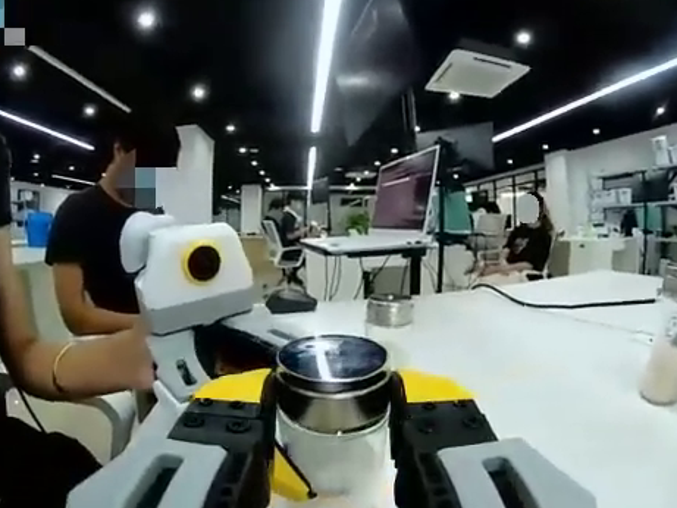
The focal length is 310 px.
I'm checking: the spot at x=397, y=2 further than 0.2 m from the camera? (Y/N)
Y
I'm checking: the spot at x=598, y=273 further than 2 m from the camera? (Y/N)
N
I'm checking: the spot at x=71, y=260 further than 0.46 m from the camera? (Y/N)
Y
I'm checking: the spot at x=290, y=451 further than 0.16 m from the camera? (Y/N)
N
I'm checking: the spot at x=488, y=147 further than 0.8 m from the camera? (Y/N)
Y
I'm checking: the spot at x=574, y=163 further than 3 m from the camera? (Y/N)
Y
